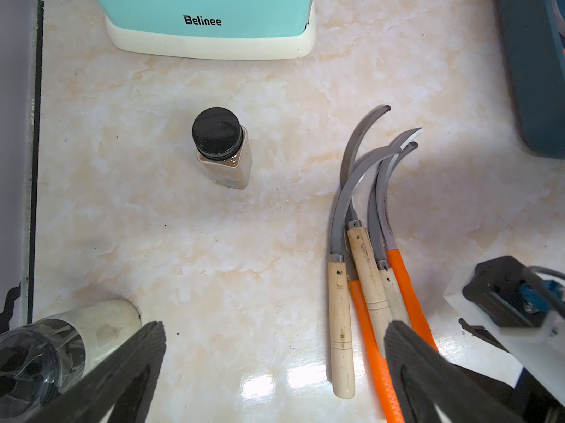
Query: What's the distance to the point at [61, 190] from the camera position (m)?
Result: 0.277 m
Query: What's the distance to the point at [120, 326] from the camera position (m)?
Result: 0.231 m
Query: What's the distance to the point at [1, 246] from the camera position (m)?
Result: 0.280 m
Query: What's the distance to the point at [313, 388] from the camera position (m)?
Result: 0.267 m
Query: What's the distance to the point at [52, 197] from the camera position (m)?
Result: 0.275 m
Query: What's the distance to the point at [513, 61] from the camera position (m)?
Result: 0.332 m
